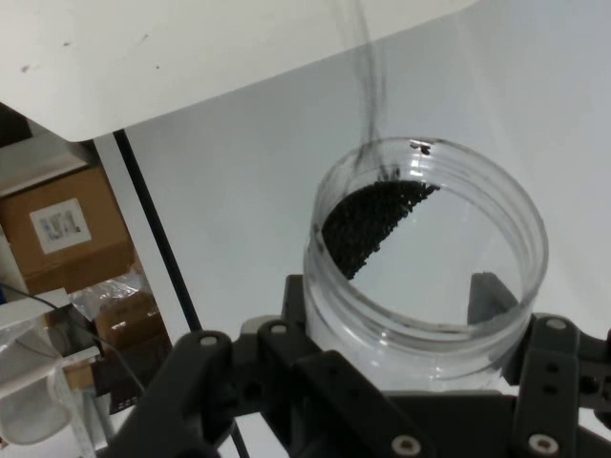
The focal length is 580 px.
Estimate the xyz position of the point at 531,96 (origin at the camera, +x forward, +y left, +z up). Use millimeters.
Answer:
(1052, -406, 239)

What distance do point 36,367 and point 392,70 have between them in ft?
5.92

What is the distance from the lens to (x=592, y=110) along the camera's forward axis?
997 mm

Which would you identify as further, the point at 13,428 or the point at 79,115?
the point at 13,428

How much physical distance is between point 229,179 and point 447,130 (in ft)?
1.41

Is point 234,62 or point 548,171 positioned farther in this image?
point 548,171

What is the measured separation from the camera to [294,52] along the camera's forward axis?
2.362ft

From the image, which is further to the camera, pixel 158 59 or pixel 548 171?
pixel 548 171

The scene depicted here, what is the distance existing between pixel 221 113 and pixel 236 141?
60 millimetres

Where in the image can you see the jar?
[424,257]

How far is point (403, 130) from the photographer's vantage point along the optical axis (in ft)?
3.63

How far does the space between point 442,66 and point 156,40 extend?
706mm

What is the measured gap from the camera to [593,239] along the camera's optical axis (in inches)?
41.30

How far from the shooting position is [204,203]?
1.11 m

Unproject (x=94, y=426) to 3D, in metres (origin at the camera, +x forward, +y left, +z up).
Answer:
(2.272, 0.823, -0.774)

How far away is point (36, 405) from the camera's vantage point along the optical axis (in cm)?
211.0

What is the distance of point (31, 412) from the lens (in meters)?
2.08

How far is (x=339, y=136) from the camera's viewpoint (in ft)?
3.60
